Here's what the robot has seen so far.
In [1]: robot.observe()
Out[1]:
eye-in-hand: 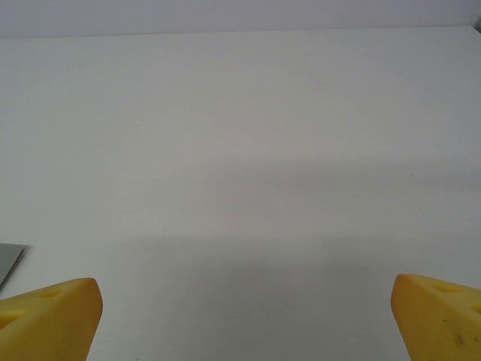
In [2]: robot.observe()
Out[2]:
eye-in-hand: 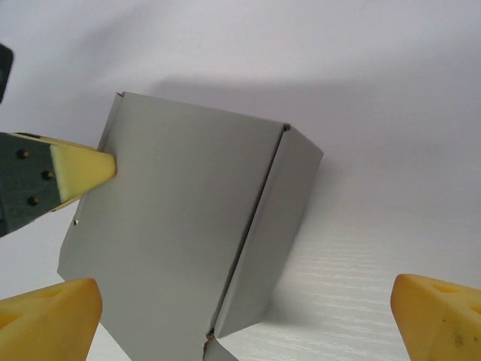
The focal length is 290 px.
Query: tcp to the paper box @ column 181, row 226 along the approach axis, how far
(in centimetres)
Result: 5.4 cm.
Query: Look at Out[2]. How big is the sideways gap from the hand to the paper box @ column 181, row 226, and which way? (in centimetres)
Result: Left: 3.2 cm.
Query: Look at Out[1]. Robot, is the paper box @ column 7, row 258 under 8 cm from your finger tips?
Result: No.
